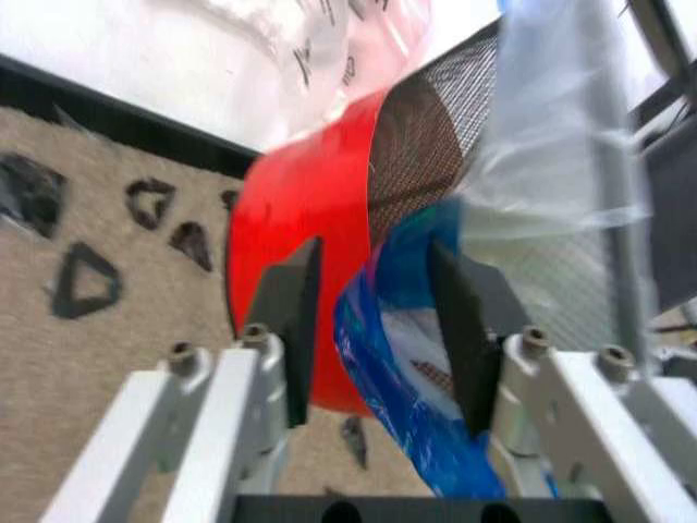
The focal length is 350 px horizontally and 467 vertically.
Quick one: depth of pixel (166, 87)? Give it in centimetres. 42.6 centimetres
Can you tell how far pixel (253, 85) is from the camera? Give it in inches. 18.1 inches
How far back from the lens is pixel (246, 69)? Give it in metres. 0.440 metres
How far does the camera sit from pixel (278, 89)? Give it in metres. 0.471 metres
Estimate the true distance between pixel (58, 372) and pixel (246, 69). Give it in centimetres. 31.7 centimetres
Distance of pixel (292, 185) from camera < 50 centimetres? yes
